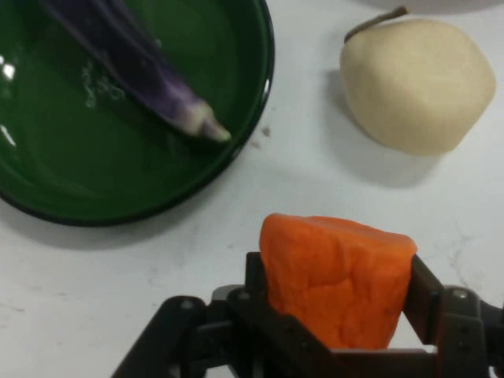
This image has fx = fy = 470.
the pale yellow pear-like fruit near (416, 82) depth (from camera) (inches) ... 10.3
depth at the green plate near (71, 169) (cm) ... 33.3
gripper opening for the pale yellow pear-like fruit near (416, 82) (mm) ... 94
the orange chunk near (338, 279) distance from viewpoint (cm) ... 15.9
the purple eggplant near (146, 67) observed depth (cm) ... 30.7
